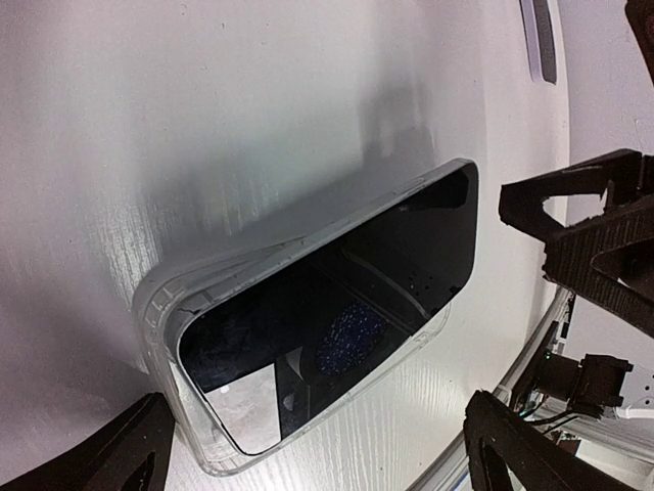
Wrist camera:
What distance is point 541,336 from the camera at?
Around 425mm.

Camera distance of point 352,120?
Around 126mm.

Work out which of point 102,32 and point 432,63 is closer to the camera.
Point 102,32.

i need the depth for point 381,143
Around 139mm.

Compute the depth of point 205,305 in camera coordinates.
Around 84mm.

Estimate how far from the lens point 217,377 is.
Around 91mm.

